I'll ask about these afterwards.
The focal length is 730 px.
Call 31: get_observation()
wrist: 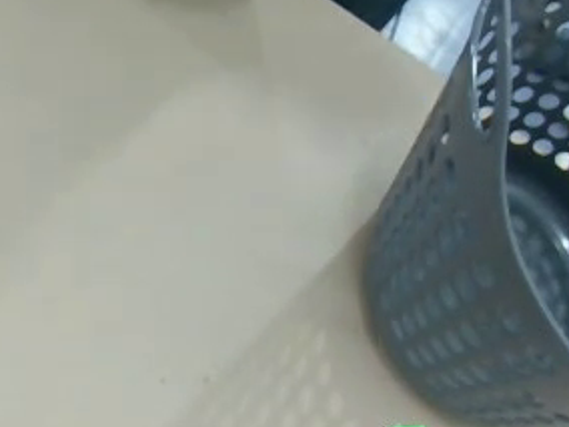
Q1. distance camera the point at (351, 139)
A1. The point at (351, 139) is at a depth of 20.4 inches.

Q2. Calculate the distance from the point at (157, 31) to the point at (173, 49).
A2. The 3D distance between the point at (157, 31) and the point at (173, 49) comes to 0.8 inches.

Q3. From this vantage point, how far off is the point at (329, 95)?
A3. Along the camera's viewing axis, the point at (329, 95) is 20.7 inches out.

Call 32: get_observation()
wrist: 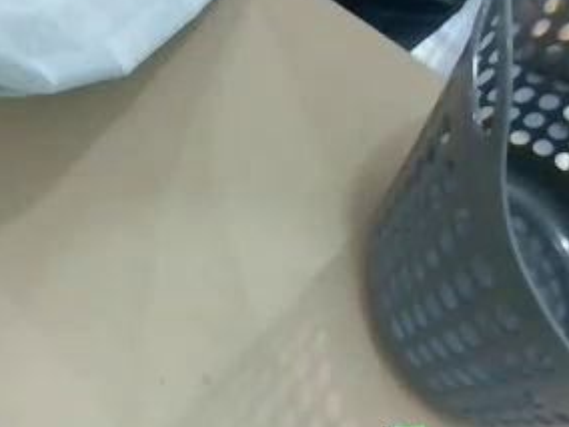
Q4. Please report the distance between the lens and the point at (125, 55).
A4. Measured from the camera, the point at (125, 55) is 18.9 inches away.

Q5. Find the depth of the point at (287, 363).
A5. The image puts the point at (287, 363) at a depth of 17.5 inches.

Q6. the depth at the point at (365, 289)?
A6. The distance between the camera and the point at (365, 289) comes out to 18.8 inches.

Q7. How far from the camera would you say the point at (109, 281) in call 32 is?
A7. The distance from the camera to the point at (109, 281) in call 32 is 17.1 inches.

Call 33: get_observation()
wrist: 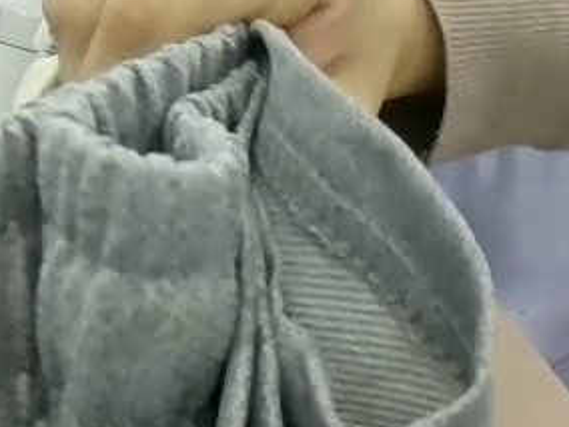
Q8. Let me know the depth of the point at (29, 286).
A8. The point at (29, 286) sits 3.4 inches from the camera.

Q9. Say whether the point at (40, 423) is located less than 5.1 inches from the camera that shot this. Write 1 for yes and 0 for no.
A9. 1

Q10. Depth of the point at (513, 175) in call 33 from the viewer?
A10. Along the camera's viewing axis, the point at (513, 175) in call 33 is 145.8 inches out.

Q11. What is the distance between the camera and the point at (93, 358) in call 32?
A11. The camera is separated from the point at (93, 358) in call 32 by 16.3 inches.

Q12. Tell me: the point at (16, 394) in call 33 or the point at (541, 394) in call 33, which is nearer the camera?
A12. Looking at the point at (16, 394) in call 33 and the point at (541, 394) in call 33, what sits nearer the lens is the point at (16, 394) in call 33.

